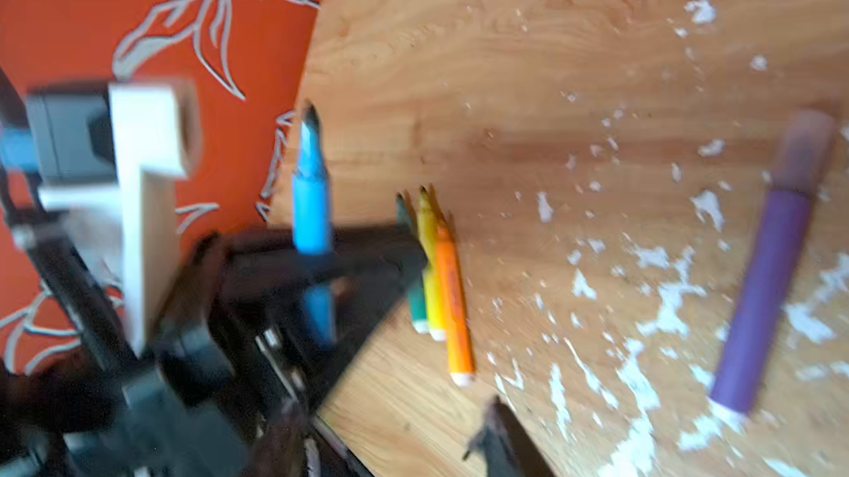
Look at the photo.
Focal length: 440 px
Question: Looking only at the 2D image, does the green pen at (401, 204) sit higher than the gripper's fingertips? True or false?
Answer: True.

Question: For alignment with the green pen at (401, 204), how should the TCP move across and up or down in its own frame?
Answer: Right: 1.2 cm, down: 12.4 cm.

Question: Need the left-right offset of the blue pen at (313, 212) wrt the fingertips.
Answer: Left: 2.9 cm.

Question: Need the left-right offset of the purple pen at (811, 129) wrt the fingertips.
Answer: Right: 19.1 cm.

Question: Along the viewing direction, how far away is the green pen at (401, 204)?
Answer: 41.7 cm.

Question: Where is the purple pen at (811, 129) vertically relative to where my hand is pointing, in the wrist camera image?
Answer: Up: 1.4 cm.

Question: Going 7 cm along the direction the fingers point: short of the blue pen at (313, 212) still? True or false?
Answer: True.

